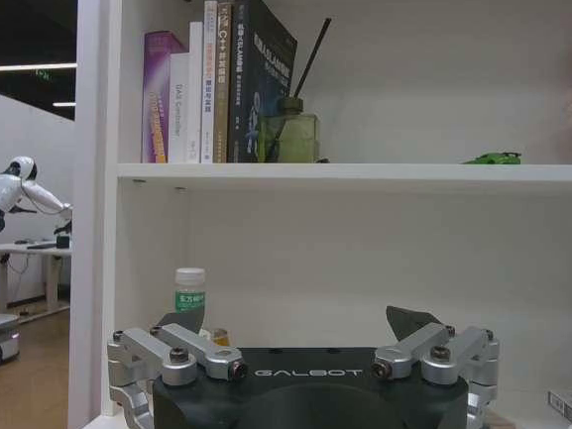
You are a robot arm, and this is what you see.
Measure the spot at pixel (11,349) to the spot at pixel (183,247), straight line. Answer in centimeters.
Approx. 254.0 centimeters

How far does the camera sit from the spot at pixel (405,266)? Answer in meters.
Approx. 0.683 meters

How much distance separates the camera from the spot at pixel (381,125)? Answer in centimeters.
Approx. 69.5 centimeters

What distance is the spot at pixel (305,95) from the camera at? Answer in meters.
Approx. 0.717 meters

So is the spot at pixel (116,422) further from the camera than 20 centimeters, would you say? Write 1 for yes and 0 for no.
1

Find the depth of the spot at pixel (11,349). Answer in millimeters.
Approx. 2498 millimeters

